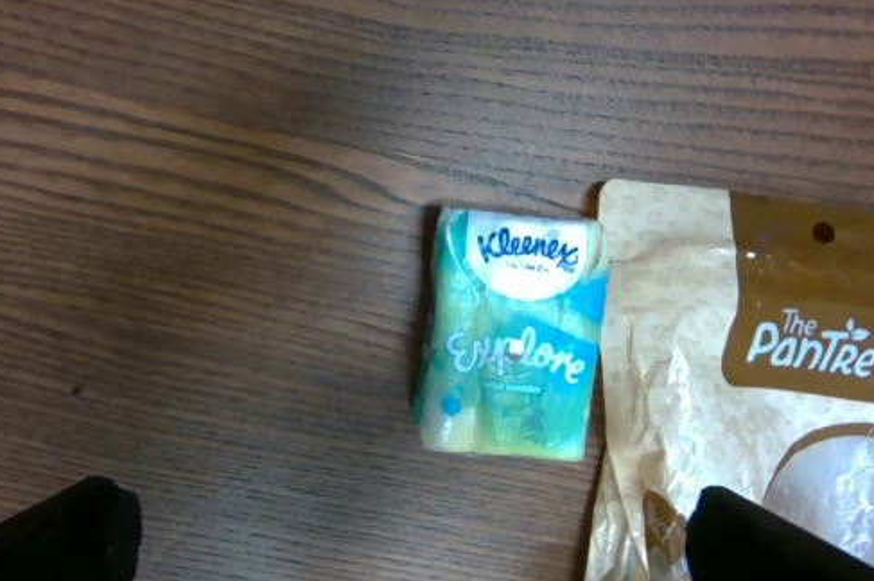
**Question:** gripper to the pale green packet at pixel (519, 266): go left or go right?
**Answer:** My answer: right.

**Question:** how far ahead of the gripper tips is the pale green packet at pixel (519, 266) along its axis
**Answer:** Approx. 8.7 centimeters.

